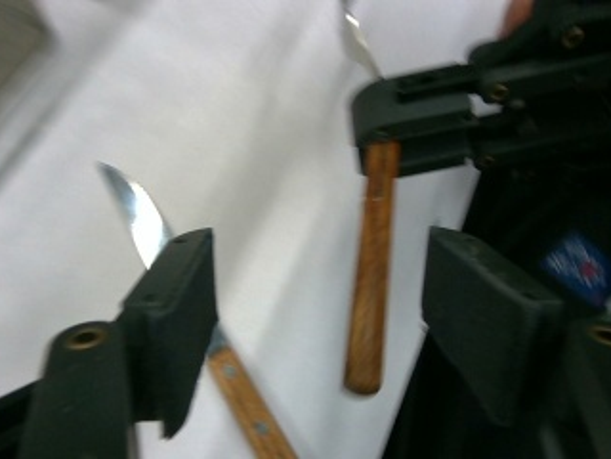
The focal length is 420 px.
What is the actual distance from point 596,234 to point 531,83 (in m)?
0.191

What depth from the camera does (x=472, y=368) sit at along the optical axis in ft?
0.275

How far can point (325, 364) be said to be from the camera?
0.200 metres

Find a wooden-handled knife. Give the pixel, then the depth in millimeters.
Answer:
(134, 217), 200 millimeters

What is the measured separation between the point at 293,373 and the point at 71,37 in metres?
0.211

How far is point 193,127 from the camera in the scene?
0.717 ft

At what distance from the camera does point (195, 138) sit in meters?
0.217

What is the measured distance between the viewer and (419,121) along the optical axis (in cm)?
14.0

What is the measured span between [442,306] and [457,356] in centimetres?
1.1

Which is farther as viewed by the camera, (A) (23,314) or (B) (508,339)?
(A) (23,314)

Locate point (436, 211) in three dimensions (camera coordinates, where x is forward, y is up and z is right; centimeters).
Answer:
(23.5, 1.0, 7.3)

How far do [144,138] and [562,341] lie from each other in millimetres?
201

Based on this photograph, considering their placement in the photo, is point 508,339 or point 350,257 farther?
point 350,257

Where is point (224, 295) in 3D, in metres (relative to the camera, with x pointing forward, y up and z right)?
(0.199, -0.032, -0.039)

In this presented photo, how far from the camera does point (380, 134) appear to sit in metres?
0.143

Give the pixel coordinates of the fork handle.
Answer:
[369,287]

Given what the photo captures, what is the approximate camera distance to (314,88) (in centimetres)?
24.1

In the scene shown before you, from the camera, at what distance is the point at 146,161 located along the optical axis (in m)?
0.208

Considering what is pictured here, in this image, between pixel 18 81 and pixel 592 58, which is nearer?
pixel 592 58
